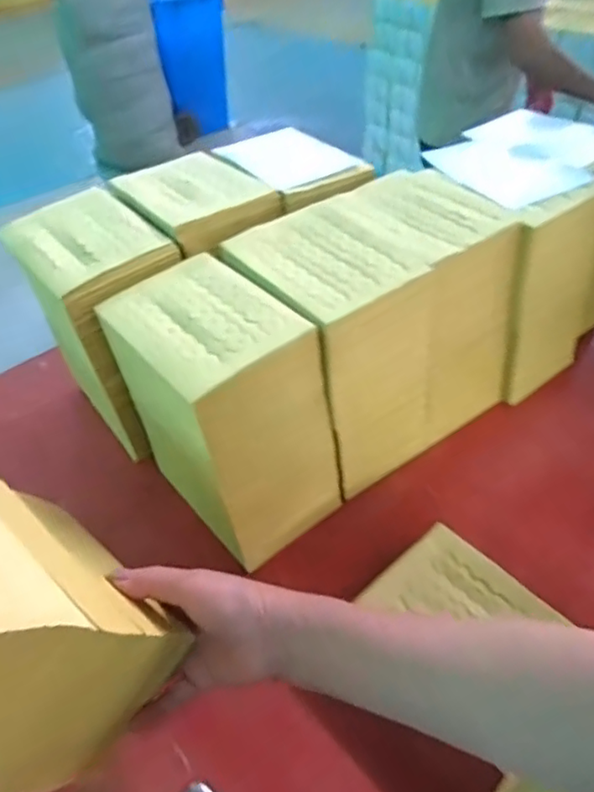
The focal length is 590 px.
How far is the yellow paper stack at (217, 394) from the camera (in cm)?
53.8
